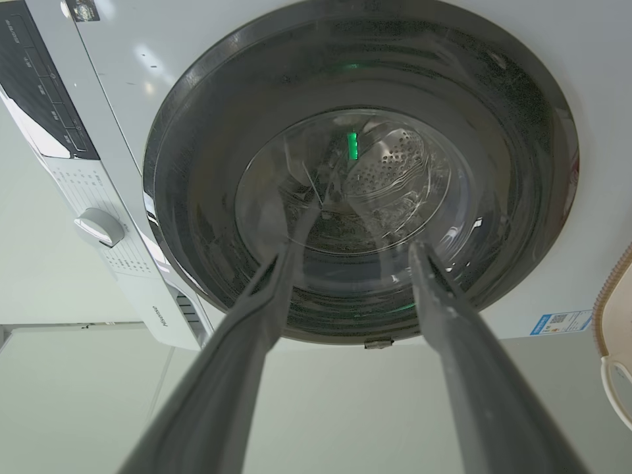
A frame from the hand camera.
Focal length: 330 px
distance from camera to the spot at pixel (581,154)?
Estimated at 35.2 centimetres.
What depth does the camera see the spot at pixel (555,294) at?
Depth: 51.6 centimetres.
How much is the distance from the spot at pixel (581,154) to the spot at pixel (555,294)?
Roughly 27.4 centimetres.
Tell me if the spot at pixel (416,49) is beyond 60 centimetres from the camera.
No.
